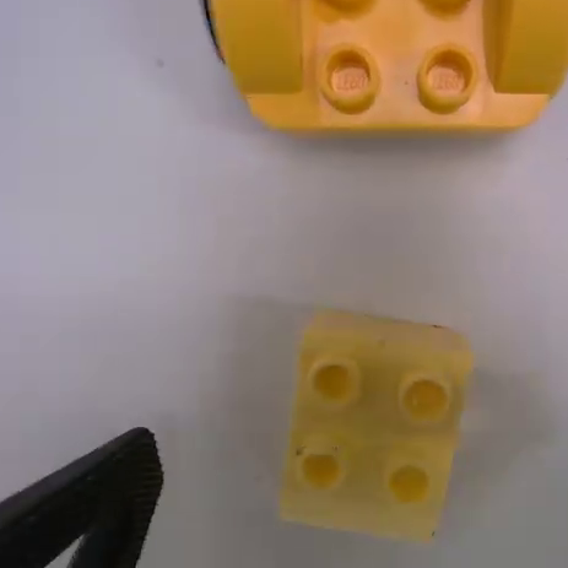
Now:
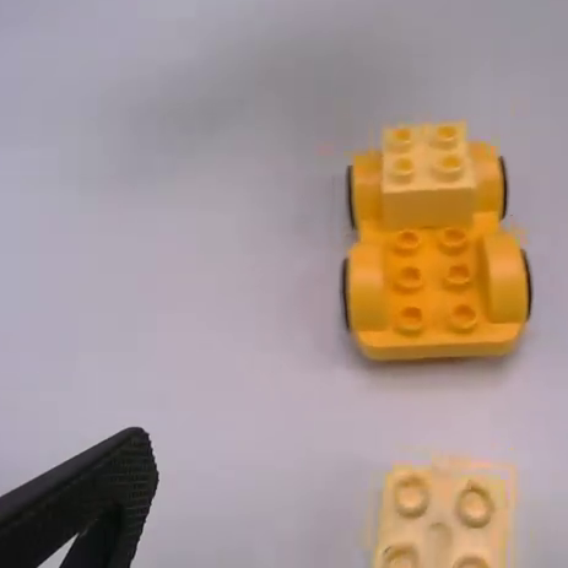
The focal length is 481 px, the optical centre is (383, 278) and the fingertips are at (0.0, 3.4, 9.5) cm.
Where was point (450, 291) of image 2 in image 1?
[430, 10]
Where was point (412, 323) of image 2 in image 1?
[351, 84]
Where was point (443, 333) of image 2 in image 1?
[409, 104]
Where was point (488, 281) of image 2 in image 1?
[509, 4]
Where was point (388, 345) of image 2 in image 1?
[305, 125]
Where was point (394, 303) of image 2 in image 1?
[316, 36]
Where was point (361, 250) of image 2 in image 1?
out of view
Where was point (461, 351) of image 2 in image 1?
[438, 131]
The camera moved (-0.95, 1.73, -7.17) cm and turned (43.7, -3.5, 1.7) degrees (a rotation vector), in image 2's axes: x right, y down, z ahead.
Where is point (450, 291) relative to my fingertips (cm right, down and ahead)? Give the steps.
Match in image 1: (430, 10)
Lens distortion: small
Corrected for the turn = (430, 10) rotated by (-43.7, 3.5, -1.7) degrees = (453, 401)
Disparity in y = 401 − 291 = 110 px
Pixels from centre = 401 − 278 = 123 px
Depth = (focal length × move down − pixels from centre × move ahead) ÷ disparity = (481 × 1.73 − 123 × (-7.17)) ÷ 110 = (832.13 − (-881.91)) ÷ 110 = 1714.04 ÷ 110 = 15.6 cm
Right of the camera = (x − centre x) × depth ÷ focal length = (450 − 383) × 15.6 ÷ 481 = 2.2 cm
Down from the camera = (y − centre y) × depth ÷ focal length = (291 − 278) × 15.6 ÷ 481 = 0.4 cm
From the fingertips = (right, down, depth) − fingertips = (2.2, 0.4, 15.6) − (0.0, 3.4, 9.5) = (2.2, -3.0, 6.1) cm
Is that point where the fingertips would close? no
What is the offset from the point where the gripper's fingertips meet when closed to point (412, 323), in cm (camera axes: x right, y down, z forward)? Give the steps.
Match in image 1: (351, 84)
Lens distortion: small
Corrected for the turn = (351, 84) rotated by (-43.7, 3.5, -1.7) degrees = (382, 470)
Disparity in y = 470 − 323 = 147 px
Pixels from centre = 470 − 278 = 192 px
Depth = (focal length × move down − pixels from centre × move ahead) ÷ disparity = (481 × 1.73 − 192 × (-7.17)) ÷ 147 = (832.13 − (-1376.64)) ÷ 147 = 2208.77 ÷ 147 = 15.0 cm
Right of the camera = (x − centre x) × depth ÷ focal length = (412 − 383) × 15.0 ÷ 481 = 0.9 cm
Down from the camera = (y − centre y) × depth ÷ focal length = (323 − 278) × 15.0 ÷ 481 = 1.4 cm
From the fingertips = (right, down, depth) − fingertips = (0.9, 1.4, 15.0) − (0.0, 3.4, 9.5) = (0.9, -2.0, 5.5) cm
Is that point where the fingertips would close? no
